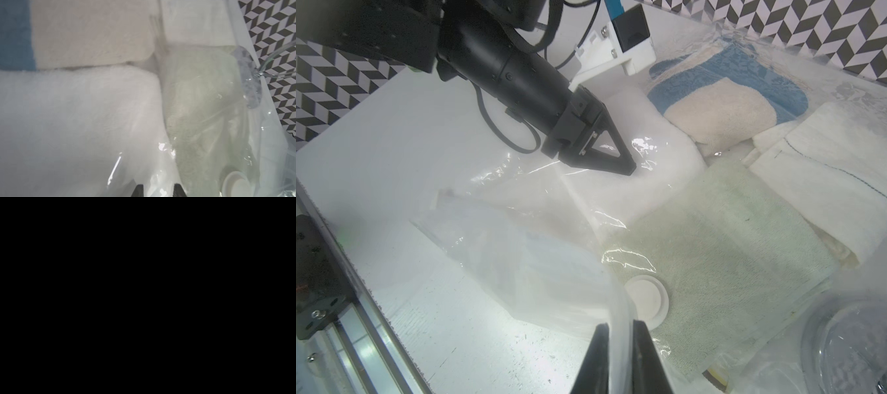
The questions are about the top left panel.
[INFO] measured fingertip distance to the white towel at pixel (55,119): 7.9 centimeters
